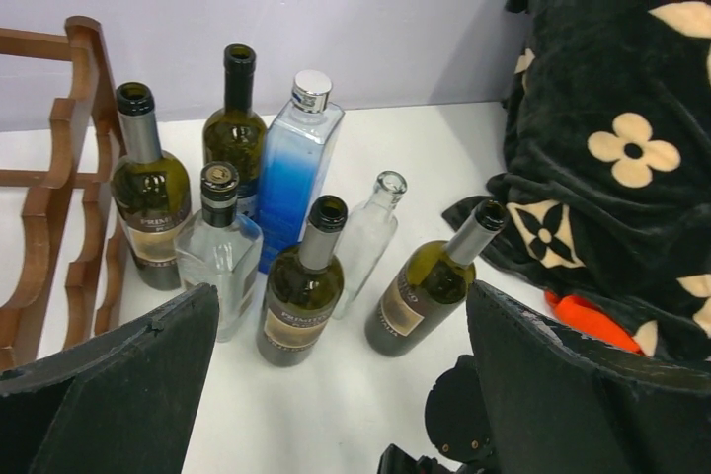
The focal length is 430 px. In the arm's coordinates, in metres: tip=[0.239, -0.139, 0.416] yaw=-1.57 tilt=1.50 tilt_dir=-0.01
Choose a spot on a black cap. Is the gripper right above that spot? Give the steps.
Black cap: pixel (329, 211)
Going straight down, the gripper lands at: (258, 459)
Offset right in the image ≈ 0.019 m
Offset up in the image ≈ 0.137 m
Image right, in the arm's axes = (cos(yaw), sin(yaw)) = (cos(-1.57), sin(-1.57)) = (0.001, -1.000)
Image up, in the arm's axes = (-sin(yaw), cos(yaw)) = (1.000, 0.001)
Move = offset right × image right + offset up × image up = 0.019 × (0.001, -1.000) + 0.137 × (1.000, 0.001) = (0.137, -0.019) m
Goal = tip + move = (0.239, -0.139) + (0.137, -0.019) = (0.376, -0.158) m
Length of the move = √(0.137² + (-0.019)²) = 0.138 m
Lined up (within 0.02 m)? 0.138 ≥ 0.02, so no
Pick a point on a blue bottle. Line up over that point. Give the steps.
Blue bottle: pixel (303, 132)
Going straight down, the gripper lands at: (258, 459)
Offset right in the image ≈ -0.005 m, after correcting for the viewing angle (in raw pixels, the point is right of the landing spot)
Offset up in the image ≈ 0.230 m
Image right, in the arm's axes = (cos(yaw), sin(yaw)) = (cos(-1.57), sin(-1.57)) = (0.001, -1.000)
Image up, in the arm's axes = (-sin(yaw), cos(yaw)) = (1.000, 0.001)
Move = offset right × image right + offset up × image up = -0.005 × (0.001, -1.000) + 0.230 × (1.000, 0.001) = (0.230, 0.005) m
Goal = tip + move = (0.239, -0.139) + (0.230, 0.005) = (0.469, -0.134) m
Length of the move = √(0.230² + 0.005²) = 0.230 m
Already lined up (within 0.02 m)? 0.230 ≥ 0.02, so no
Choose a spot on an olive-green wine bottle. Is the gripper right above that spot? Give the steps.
Olive-green wine bottle: pixel (149, 183)
Going straight down, the gripper lands at: (258, 459)
Offset right in the image ≈ -0.140 m
Offset up in the image ≈ 0.205 m
Image right, in the arm's axes = (cos(yaw), sin(yaw)) = (cos(-1.57), sin(-1.57)) = (0.001, -1.000)
Image up, in the arm's axes = (-sin(yaw), cos(yaw)) = (1.000, 0.001)
Move = offset right × image right + offset up × image up = -0.140 × (0.001, -1.000) + 0.205 × (1.000, 0.001) = (0.205, 0.140) m
Goal = tip + move = (0.239, -0.139) + (0.205, 0.140) = (0.444, 0.001) m
Length of the move = √(0.205² + 0.140²) = 0.248 m
Lined up (within 0.02 m)? 0.248 ≥ 0.02, so no
